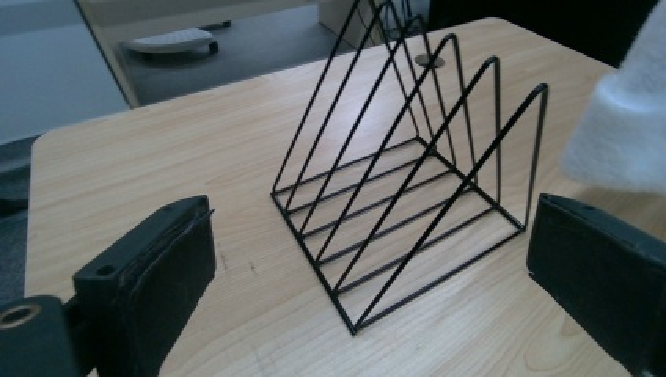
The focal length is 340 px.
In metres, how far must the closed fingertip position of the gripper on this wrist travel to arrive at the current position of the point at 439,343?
0.188

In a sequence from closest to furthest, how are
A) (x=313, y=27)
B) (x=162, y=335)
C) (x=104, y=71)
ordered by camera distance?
1. (x=162, y=335)
2. (x=104, y=71)
3. (x=313, y=27)

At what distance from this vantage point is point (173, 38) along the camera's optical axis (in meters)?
1.649

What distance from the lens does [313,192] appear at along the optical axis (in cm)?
35.1

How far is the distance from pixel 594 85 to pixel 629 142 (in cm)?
30.2

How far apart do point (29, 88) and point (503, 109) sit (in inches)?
55.54

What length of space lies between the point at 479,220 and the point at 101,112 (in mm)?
1428

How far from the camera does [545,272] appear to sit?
0.273ft

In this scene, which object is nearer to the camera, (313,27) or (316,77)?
(316,77)

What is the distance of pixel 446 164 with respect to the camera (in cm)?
37.9

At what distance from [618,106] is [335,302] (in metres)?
0.268

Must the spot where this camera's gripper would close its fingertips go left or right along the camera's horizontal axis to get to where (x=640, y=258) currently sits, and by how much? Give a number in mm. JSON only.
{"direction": "right", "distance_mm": 45}

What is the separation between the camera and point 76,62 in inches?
44.52

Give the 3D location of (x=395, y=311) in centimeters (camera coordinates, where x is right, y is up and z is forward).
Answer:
(4.8, -9.7, 26.8)

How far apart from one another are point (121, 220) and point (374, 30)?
163.4cm

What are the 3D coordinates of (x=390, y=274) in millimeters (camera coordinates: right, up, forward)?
(48, -73, 291)

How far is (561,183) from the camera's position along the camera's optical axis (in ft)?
1.197

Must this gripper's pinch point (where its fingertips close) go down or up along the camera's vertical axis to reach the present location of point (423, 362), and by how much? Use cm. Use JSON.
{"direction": "down", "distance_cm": 11.7}

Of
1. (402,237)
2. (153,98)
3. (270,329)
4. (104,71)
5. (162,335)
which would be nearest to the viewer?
(162,335)

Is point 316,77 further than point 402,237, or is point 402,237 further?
point 316,77

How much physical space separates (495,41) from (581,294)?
63.9cm

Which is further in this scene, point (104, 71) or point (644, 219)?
point (104, 71)

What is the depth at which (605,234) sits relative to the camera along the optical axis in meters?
0.067

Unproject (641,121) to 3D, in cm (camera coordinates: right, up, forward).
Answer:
(23.7, 5.2, 26.0)

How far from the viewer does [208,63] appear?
5.624 feet

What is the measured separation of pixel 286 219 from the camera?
325 mm

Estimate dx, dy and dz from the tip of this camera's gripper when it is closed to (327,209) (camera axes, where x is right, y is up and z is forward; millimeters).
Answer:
(-15, -13, 223)
